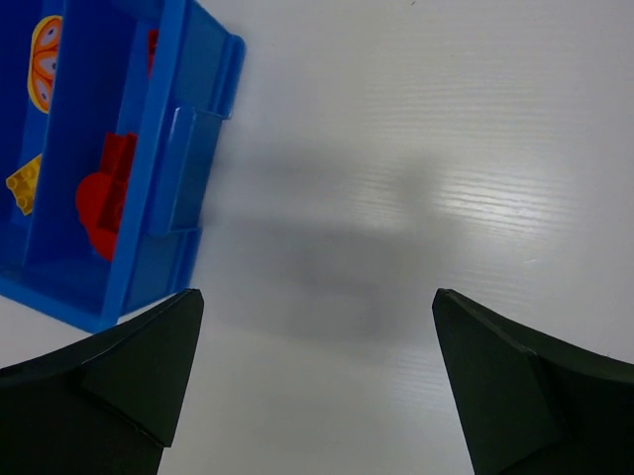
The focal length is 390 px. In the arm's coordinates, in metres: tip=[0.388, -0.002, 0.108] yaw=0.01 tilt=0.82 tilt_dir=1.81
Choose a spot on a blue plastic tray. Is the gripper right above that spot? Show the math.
Blue plastic tray: at (176, 108)
Where the gripper would land: (359, 263)
Offset right in the image ~ -0.084 m
Offset up in the image ~ 0.087 m
Image right, in the arm's axes = (cos(yaw), sin(yaw)) = (cos(0.01), sin(0.01)) = (1.000, 0.010)
Image up, in the arm's axes = (-sin(yaw), cos(yaw)) = (-0.010, 1.000)
Move = offset right * image right + offset up * image up = -0.084 * (1.000, 0.010) + 0.087 * (-0.010, 1.000) = (-0.085, 0.086) m
Target = tip + move = (0.388, -0.002) + (-0.085, 0.086) = (0.303, 0.084) m
Distance to move = sqrt((-0.085)**2 + 0.086**2) = 0.121 m
Lined up (within 0.02 m)? 0.121 >= 0.02, so no
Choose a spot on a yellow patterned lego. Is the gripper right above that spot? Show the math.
Yellow patterned lego: at (23, 182)
Where the gripper would land: (359, 263)
Offset right in the image ~ -0.243 m
Offset up in the image ~ 0.057 m
Image right, in the arm's axes = (cos(yaw), sin(yaw)) = (cos(0.01), sin(0.01)) = (1.000, 0.010)
Image up, in the arm's axes = (-sin(yaw), cos(yaw)) = (-0.010, 1.000)
Move = offset right * image right + offset up * image up = -0.243 * (1.000, 0.010) + 0.057 * (-0.010, 1.000) = (-0.244, 0.055) m
Target = tip + move = (0.388, -0.002) + (-0.244, 0.055) = (0.144, 0.053) m
Distance to move = sqrt((-0.244)**2 + 0.055**2) = 0.250 m
Lined up (within 0.02 m)? 0.250 >= 0.02, so no
